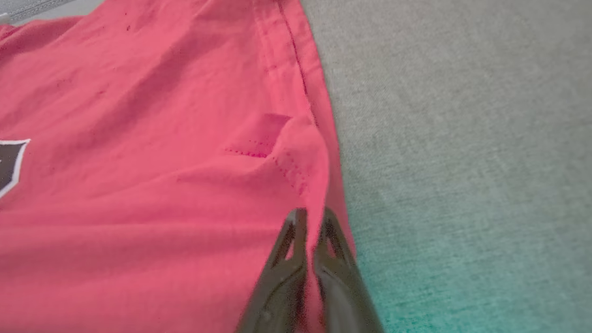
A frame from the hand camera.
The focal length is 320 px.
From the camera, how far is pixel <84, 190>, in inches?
5.6 in

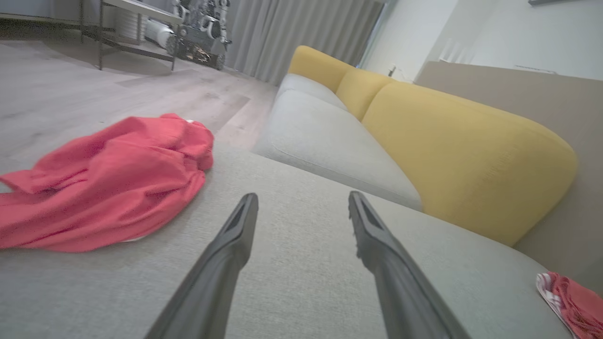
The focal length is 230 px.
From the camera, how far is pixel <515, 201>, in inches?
25.3 in

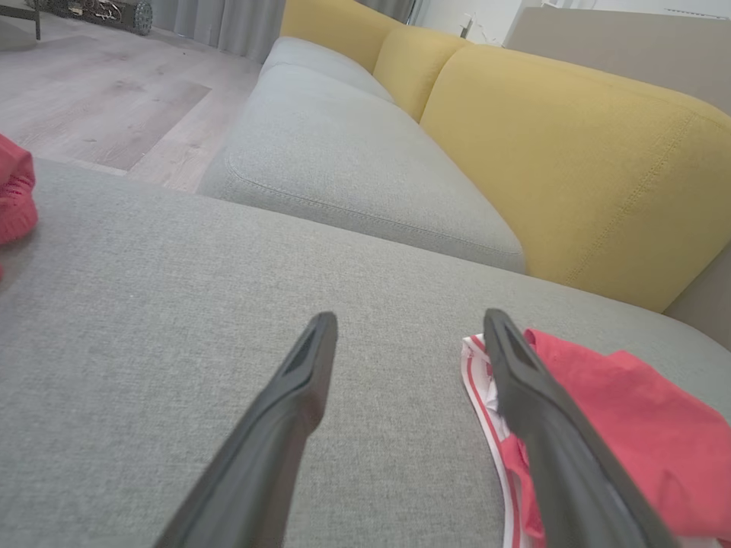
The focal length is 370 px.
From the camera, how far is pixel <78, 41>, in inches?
79.3 in

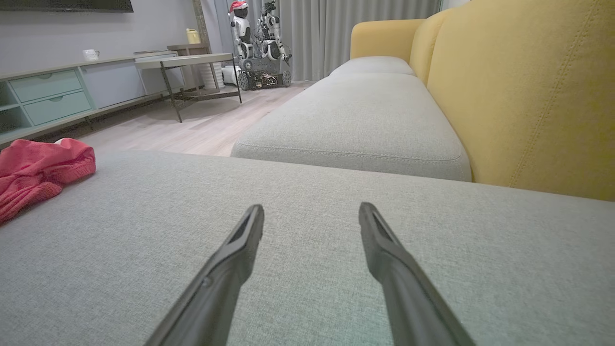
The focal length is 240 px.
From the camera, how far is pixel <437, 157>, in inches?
18.5 in

